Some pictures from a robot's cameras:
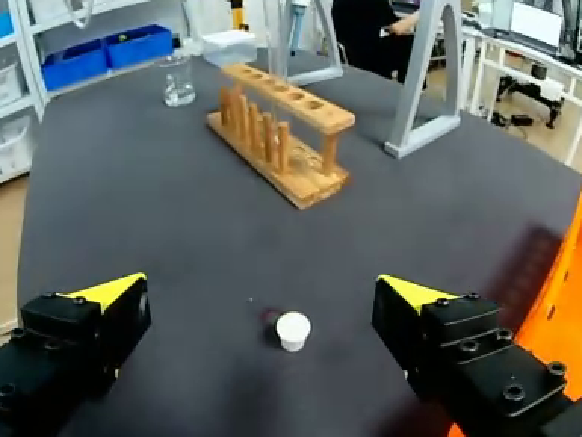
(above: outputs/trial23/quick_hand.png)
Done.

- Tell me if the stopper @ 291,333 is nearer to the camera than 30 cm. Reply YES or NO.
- YES
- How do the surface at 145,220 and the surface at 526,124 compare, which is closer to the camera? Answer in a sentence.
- Of the surface at 145,220 and the surface at 526,124, nearest the camera position is the surface at 145,220.
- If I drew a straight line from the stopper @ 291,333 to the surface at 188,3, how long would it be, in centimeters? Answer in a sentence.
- The segment joining the stopper @ 291,333 and the surface at 188,3 has a length of 248.6 cm.
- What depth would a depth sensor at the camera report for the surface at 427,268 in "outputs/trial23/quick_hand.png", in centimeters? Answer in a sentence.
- The surface at 427,268 in "outputs/trial23/quick_hand.png" is at a depth of 26.1 cm.
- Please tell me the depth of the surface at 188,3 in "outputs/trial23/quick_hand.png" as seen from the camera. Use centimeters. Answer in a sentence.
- The estimated depth of the surface at 188,3 in "outputs/trial23/quick_hand.png" from the camera is 189.2 cm.
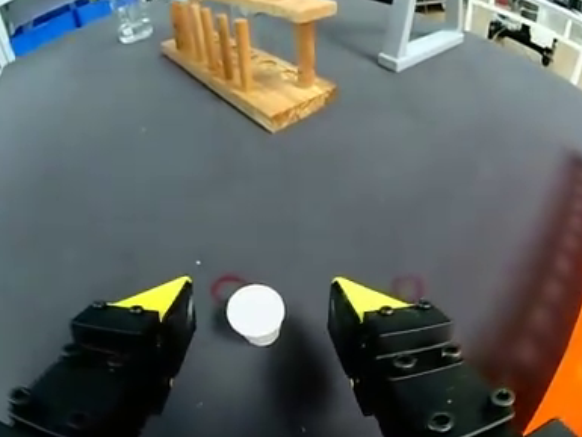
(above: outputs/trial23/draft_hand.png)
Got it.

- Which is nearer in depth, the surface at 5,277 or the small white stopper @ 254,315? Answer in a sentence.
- In the depth comparison of the surface at 5,277 and the small white stopper @ 254,315, the closer one is the small white stopper @ 254,315.
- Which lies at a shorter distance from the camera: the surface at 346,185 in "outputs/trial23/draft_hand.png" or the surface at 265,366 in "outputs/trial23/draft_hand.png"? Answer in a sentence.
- Comparing the surface at 346,185 in "outputs/trial23/draft_hand.png" with the surface at 265,366 in "outputs/trial23/draft_hand.png", the nearer to the camera is the surface at 265,366 in "outputs/trial23/draft_hand.png".
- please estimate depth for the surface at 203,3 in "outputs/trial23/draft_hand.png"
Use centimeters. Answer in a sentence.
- The surface at 203,3 in "outputs/trial23/draft_hand.png" lies at roughly 51.0 cm from the camera.
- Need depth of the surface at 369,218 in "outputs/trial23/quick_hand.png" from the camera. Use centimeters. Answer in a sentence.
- The surface at 369,218 in "outputs/trial23/quick_hand.png" sits 31.0 cm from the camera.
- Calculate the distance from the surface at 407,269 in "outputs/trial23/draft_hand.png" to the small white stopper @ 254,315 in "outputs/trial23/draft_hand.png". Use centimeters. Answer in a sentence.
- The 3D distance between the surface at 407,269 in "outputs/trial23/draft_hand.png" and the small white stopper @ 254,315 in "outputs/trial23/draft_hand.png" comes to 8.1 cm.
